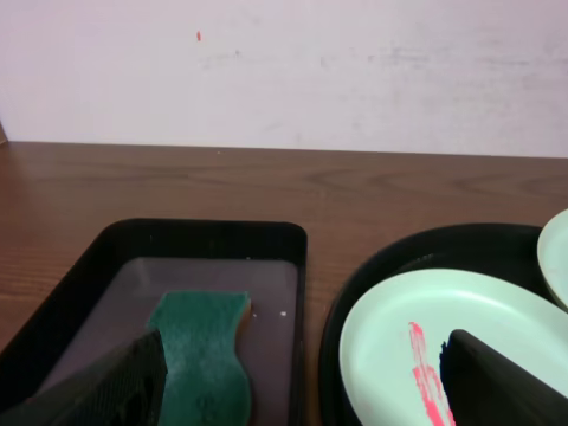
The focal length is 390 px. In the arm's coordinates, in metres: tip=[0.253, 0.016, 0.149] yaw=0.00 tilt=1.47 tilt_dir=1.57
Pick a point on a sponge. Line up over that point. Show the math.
Sponge: pixel (201, 348)
Spot straight below the gripper: below the image
Offset right in the image ≈ -0.066 m
Offset up in the image ≈ 0.107 m
Image right, in the arm's axes = (cos(yaw), sin(yaw)) = (cos(0.00), sin(0.00)) = (1.000, 0.000)
Image up, in the arm's axes = (-sin(yaw), cos(yaw)) = (0.000, 1.000)
Move = offset right * image right + offset up * image up = -0.066 * (1.000, 0.000) + 0.107 * (0.000, 1.000) = (-0.066, 0.107) m
Goal = tip + move = (0.253, 0.016) + (-0.066, 0.107) = (0.187, 0.123) m
Distance to move = sqrt((-0.066)^2 + 0.107^2) = 0.126 m
Already lined up (within 0.02 m)? 0.126 >= 0.02, so no
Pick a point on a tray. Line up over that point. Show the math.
Tray: pixel (456, 241)
Spot straight below the gripper: below the image
Offset right in the image ≈ 0.158 m
Offset up in the image ≈ 0.254 m
Image right, in the arm's axes = (cos(yaw), sin(yaw)) = (cos(0.00), sin(0.00)) = (1.000, 0.000)
Image up, in the arm's axes = (-sin(yaw), cos(yaw)) = (0.000, 1.000)
Move = offset right * image right + offset up * image up = 0.158 * (1.000, 0.000) + 0.254 * (0.000, 1.000) = (0.158, 0.254) m
Goal = tip + move = (0.253, 0.016) + (0.158, 0.254) = (0.411, 0.270) m
Distance to move = sqrt(0.158^2 + 0.254^2) = 0.299 m
Already lined up (within 0.02 m)? 0.299 >= 0.02, so no
